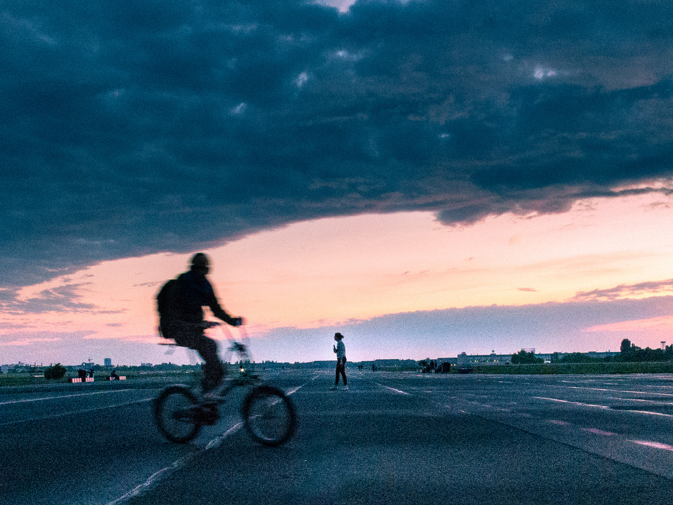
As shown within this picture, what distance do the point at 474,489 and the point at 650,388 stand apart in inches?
850

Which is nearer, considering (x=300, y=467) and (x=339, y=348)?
(x=300, y=467)

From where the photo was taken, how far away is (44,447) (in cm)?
917

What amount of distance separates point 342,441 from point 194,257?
3.07m

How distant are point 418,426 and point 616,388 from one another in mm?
16457

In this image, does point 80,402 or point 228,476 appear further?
point 80,402

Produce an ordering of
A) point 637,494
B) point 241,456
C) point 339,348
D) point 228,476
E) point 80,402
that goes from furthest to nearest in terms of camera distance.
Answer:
point 339,348, point 80,402, point 241,456, point 228,476, point 637,494

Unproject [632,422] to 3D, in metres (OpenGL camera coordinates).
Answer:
(4.92, -2.83, -11.69)

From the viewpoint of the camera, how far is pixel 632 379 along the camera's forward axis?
35.5 metres

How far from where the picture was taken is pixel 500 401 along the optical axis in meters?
17.8

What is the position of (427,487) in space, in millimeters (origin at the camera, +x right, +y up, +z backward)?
(759, -1965, -5934)

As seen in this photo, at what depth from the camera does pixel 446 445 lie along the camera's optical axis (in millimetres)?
8828

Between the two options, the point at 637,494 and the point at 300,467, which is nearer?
the point at 637,494

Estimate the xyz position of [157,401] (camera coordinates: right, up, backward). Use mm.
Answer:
(-2358, -1975, -9519)

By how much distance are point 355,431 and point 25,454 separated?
4.45m

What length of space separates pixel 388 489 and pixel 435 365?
73.0m

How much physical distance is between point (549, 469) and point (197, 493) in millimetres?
3300

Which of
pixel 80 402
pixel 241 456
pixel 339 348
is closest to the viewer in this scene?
pixel 241 456

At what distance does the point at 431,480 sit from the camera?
20.6 ft

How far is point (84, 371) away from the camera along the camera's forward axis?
2513 inches

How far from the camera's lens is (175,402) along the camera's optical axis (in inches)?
367

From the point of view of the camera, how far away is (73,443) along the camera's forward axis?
9.59 meters

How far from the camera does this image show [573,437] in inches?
373
